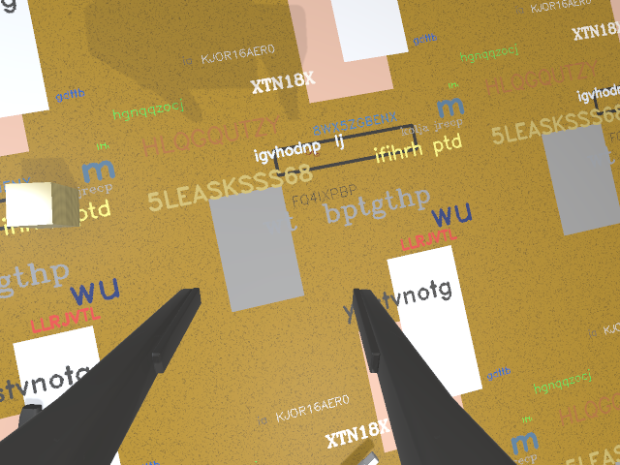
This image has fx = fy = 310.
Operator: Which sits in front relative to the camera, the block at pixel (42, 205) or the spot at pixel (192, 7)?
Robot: Between the block at pixel (42, 205) and the spot at pixel (192, 7), the one that comes first in depth is the block at pixel (42, 205).
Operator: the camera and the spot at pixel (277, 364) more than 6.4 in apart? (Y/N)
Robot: Y.
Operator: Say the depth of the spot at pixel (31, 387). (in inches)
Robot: Along the camera's viewing axis, the spot at pixel (31, 387) is 9.8 in out.
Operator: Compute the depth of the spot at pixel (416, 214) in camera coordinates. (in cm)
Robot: The spot at pixel (416, 214) is at a depth of 28.2 cm.
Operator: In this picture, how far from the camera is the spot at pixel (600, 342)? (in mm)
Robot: In camera coordinates, the spot at pixel (600, 342) has a depth of 293 mm.
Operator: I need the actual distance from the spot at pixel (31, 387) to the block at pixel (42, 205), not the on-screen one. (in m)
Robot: The distance separating the spot at pixel (31, 387) and the block at pixel (42, 205) is roughly 0.149 m.
